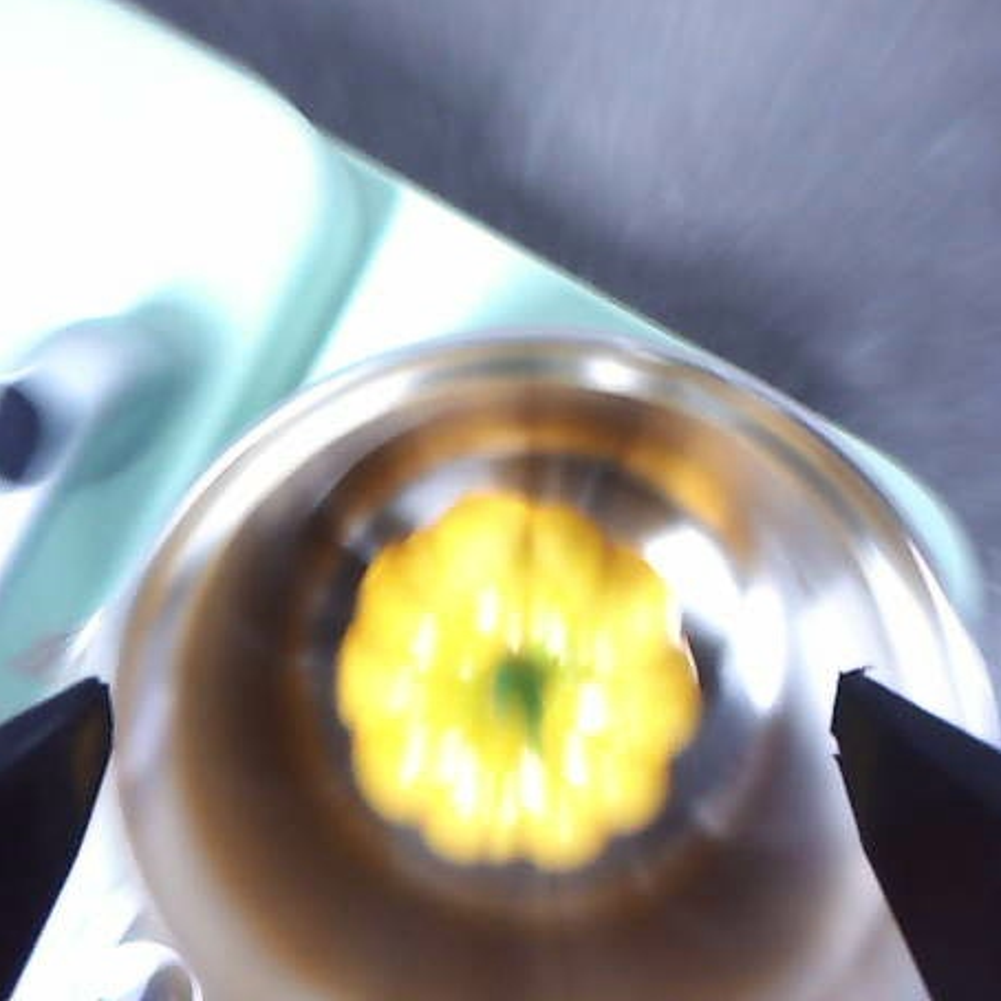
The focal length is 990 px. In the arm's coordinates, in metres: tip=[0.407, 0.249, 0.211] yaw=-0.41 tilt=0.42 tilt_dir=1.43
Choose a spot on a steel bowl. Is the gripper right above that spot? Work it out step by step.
Steel bowl: pixel (289, 891)
Spot straight below the gripper: (518, 628)
Offset right in the picture ≈ -0.043 m
Offset up in the picture ≈ -0.051 m
Picture right, in the arm's axes = (cos(yaw), sin(yaw)) = (cos(-0.41), sin(-0.41)) = (0.917, -0.399)
Picture up, in the arm's axes = (-sin(yaw), cos(yaw)) = (0.399, 0.917)
Move = offset right × picture right + offset up × picture up = -0.043 × (0.917, -0.399) + (-0.051) × (0.399, 0.917) = (-0.060, -0.030) m
Target = tip + move = (0.407, 0.249) + (-0.060, -0.030) = (0.347, 0.219) m
Length of the move = √((-0.060)² + (-0.030)²) = 0.067 m
Lined up (within 0.02 m)? 0.067 ≥ 0.02, so no
